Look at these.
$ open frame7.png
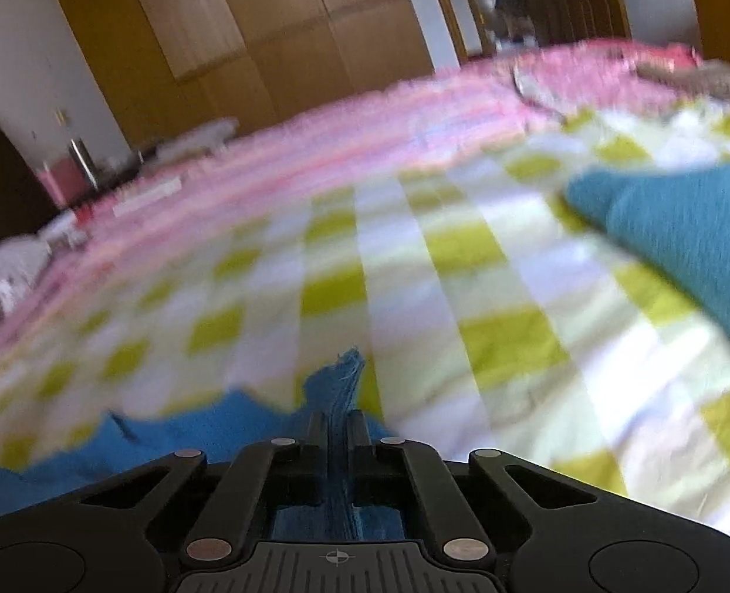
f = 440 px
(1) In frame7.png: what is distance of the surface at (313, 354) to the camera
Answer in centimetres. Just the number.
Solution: 30.0
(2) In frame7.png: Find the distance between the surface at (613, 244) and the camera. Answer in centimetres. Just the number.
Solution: 28.2
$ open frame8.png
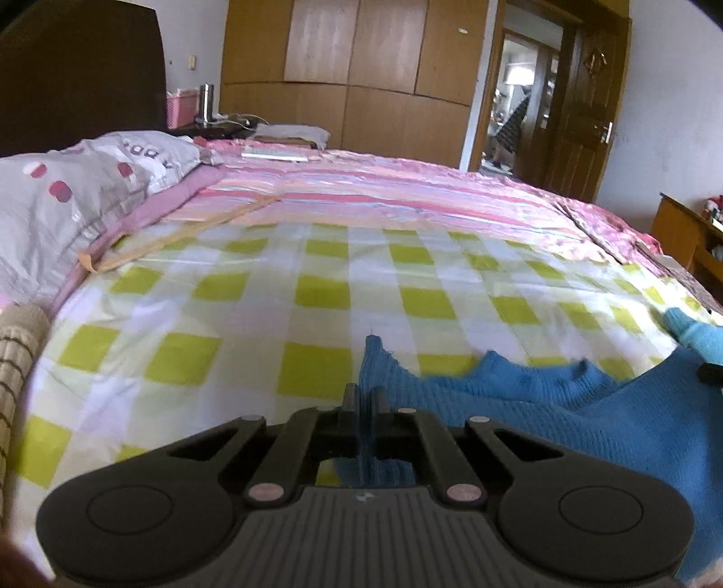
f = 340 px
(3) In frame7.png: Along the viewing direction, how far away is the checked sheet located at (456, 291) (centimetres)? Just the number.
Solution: 30.4
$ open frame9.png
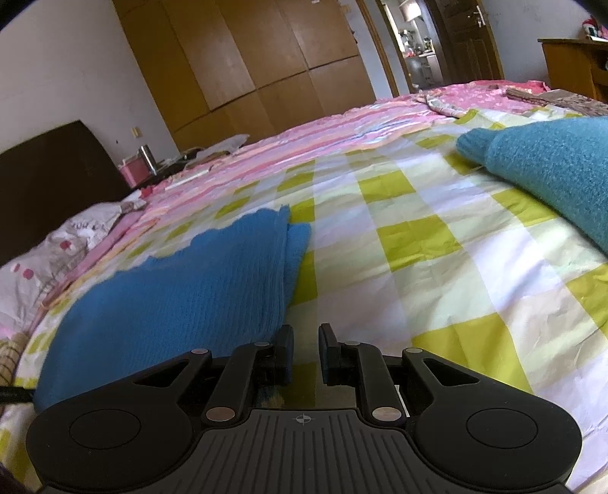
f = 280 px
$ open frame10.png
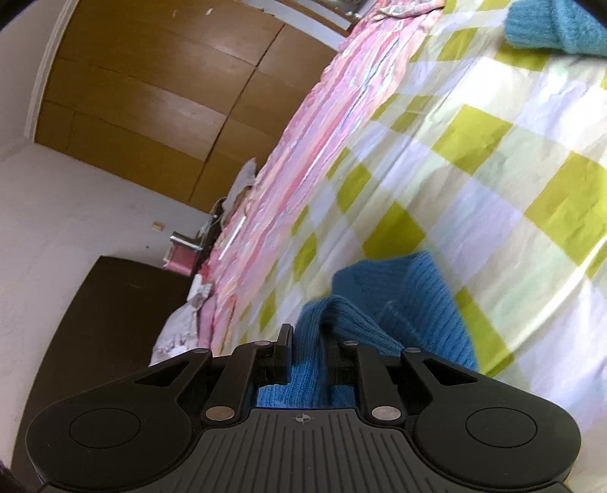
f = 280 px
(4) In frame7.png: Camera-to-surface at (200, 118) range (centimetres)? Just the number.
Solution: 210.1
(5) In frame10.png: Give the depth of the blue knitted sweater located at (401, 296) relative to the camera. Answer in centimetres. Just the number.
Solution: 15.5
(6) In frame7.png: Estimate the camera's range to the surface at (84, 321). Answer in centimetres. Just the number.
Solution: 50.7
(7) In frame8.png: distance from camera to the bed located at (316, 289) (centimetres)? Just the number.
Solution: 35.3
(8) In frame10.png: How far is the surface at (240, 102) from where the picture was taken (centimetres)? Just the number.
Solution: 183.1
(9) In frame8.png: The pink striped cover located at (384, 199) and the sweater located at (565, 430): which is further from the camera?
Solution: pink striped cover
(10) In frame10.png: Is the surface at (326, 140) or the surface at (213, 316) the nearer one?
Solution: surface at (326, 140)
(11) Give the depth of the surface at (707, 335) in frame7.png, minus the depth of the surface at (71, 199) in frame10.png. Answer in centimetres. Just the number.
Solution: -133.8
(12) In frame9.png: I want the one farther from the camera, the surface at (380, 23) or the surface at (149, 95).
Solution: surface at (380, 23)
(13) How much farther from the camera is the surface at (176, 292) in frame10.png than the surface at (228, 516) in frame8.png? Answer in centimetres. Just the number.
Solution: 136.7
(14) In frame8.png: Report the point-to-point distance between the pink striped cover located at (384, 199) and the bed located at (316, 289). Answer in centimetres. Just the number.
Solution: 41.5
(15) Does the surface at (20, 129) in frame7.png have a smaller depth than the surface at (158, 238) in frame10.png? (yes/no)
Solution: Yes.
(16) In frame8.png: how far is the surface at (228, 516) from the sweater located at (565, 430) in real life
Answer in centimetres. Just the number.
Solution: 21.6
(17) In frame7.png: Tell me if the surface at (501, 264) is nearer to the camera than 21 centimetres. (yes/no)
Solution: No.
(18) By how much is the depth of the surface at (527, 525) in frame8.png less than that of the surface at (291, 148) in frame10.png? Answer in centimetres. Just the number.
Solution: 71.6
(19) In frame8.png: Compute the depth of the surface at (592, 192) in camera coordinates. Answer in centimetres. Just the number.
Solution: 208.3
